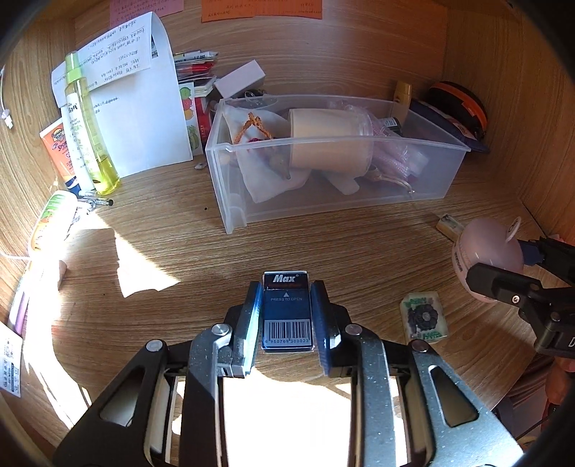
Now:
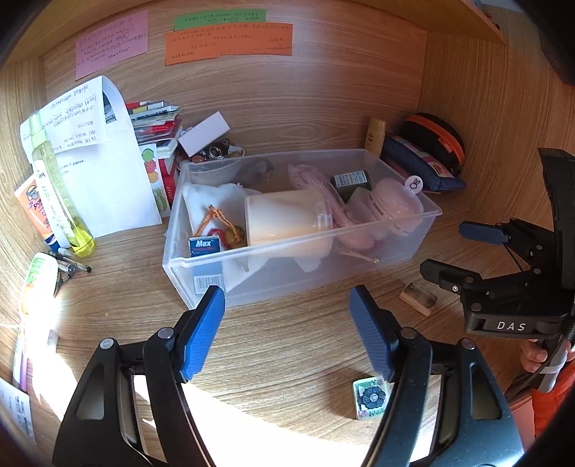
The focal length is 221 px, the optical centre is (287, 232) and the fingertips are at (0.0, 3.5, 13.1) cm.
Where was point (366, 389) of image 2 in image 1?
[417, 306]
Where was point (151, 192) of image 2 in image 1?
[185, 128]
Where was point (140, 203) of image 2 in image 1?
[172, 138]
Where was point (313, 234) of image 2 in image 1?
[356, 136]
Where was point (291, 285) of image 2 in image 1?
[328, 205]
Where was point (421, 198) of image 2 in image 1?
[451, 136]
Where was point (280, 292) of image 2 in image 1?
[317, 211]
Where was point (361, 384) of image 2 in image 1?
[412, 301]
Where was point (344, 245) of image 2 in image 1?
[381, 168]
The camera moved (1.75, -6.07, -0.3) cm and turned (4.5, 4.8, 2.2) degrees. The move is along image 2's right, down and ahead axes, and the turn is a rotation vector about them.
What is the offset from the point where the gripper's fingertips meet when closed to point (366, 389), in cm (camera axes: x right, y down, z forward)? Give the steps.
In image 1: (417, 306)
Lens distortion: too large to triangulate
Depth by eye ≈ 12.3 cm
Right of the camera ≈ 5.7 cm
Down from the camera ≈ 11.4 cm
Offset = (right, down, depth) - fingertips = (5.7, 11.4, 12.3) - (0.0, 3.5, 13.1) = (5.7, 7.9, -0.8) cm
Between the fingers? no
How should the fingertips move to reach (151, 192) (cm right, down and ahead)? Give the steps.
In image 1: (185, 128)
Lens distortion: too large to triangulate
Depth by eye ≈ 24.1 cm
Right of the camera ≈ -17.5 cm
Down from the camera ≈ -5.1 cm
Offset = (right, down, depth) - fingertips = (-17.5, -5.1, 24.1) - (0.0, 3.5, 13.1) = (-17.5, -8.6, 11.0) cm
Between the fingers? no
